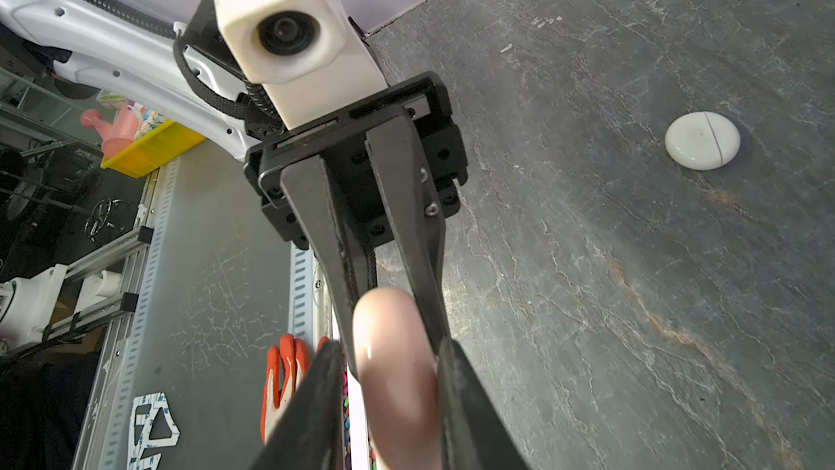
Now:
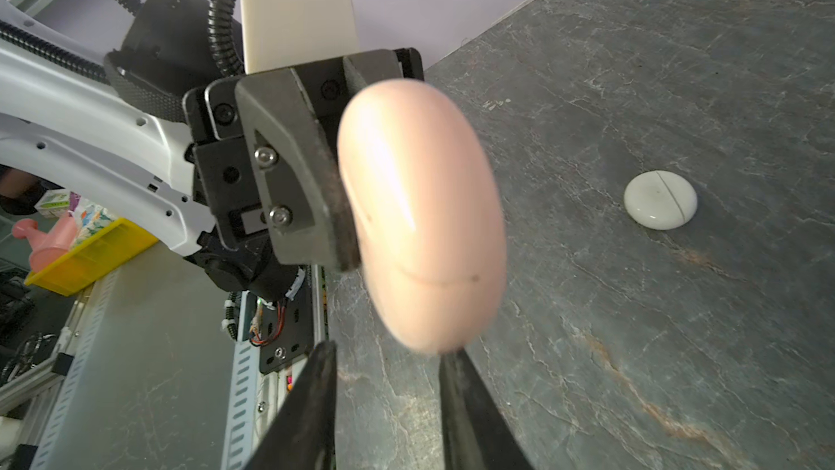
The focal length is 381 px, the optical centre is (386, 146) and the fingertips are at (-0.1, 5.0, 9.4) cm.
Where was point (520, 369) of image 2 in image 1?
[543, 277]
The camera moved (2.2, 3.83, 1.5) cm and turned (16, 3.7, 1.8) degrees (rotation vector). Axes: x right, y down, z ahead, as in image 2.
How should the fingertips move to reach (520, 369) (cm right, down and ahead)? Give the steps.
In image 1: (543, 277)
Lens distortion: small, but non-square pixels can throw off triangulation
Estimated depth ≈ 30.9 cm
Right of the camera ≈ 10.9 cm
Down from the camera ≈ 17.0 cm
Offset = (right, down, depth) - fingertips = (10.9, 17.0, 30.9) - (-0.1, 5.0, 9.4) = (11.0, 12.0, 21.5) cm
Between the fingers? no
